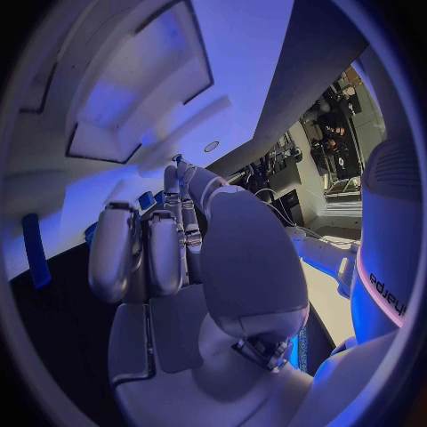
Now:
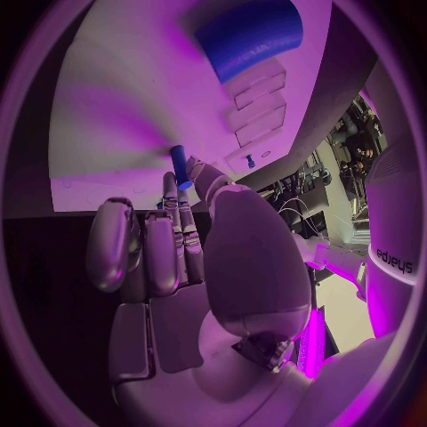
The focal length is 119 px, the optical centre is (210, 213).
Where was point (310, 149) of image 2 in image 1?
[282, 131]
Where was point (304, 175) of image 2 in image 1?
[275, 155]
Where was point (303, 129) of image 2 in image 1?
[274, 101]
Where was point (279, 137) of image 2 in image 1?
[232, 115]
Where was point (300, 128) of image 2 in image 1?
[269, 100]
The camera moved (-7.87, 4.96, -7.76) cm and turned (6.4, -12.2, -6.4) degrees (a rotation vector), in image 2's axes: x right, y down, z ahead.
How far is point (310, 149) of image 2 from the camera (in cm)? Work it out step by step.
In image 1: (282, 131)
Lens distortion: too large to triangulate
Depth ≈ 33.4 cm
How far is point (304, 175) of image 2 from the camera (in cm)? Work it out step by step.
In image 1: (275, 155)
Lens distortion: too large to triangulate
Depth ≈ 115.8 cm
